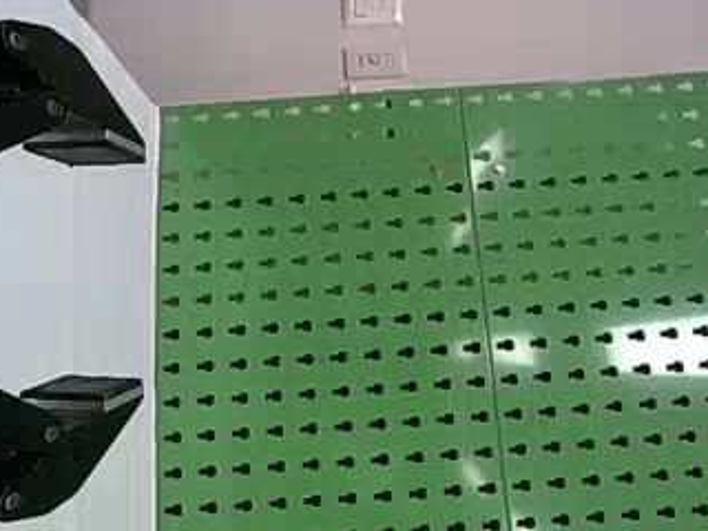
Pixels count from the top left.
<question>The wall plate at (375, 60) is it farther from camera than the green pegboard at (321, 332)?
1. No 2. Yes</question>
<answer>2.</answer>
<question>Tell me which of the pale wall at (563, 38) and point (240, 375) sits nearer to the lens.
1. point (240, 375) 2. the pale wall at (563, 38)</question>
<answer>1.</answer>
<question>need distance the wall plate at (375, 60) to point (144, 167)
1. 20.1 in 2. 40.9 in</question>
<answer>1.</answer>
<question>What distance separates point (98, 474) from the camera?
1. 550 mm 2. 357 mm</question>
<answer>1.</answer>
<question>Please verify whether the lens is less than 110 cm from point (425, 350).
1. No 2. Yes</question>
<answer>2.</answer>
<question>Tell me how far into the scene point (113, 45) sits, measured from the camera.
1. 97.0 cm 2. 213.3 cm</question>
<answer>1.</answer>
